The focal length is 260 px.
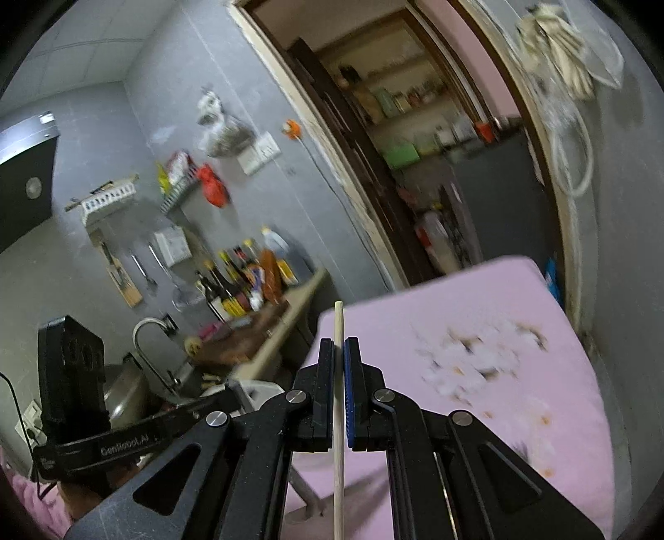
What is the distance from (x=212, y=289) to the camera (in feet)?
3.21

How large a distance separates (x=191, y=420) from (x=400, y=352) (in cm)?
34.6

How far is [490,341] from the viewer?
0.32 m

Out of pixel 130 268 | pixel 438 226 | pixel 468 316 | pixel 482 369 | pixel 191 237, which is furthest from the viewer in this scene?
pixel 438 226

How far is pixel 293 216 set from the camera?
910 mm

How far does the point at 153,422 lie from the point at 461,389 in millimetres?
329

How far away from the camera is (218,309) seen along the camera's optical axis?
3.208ft

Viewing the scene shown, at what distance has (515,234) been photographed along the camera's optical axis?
3.264 feet

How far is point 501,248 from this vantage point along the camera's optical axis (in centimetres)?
105.0

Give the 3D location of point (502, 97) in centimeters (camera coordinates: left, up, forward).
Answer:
(-92.1, 99.4, 88.6)

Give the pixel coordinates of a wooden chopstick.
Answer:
[338, 415]

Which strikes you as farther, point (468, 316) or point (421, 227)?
point (421, 227)

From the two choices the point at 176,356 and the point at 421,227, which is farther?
the point at 421,227

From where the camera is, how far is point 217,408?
14.9cm

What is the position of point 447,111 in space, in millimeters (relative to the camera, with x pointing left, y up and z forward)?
(-900, 1335, 1548)

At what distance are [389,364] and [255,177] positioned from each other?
0.80m

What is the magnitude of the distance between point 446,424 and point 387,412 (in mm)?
20

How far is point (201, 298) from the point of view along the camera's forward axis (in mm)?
1018
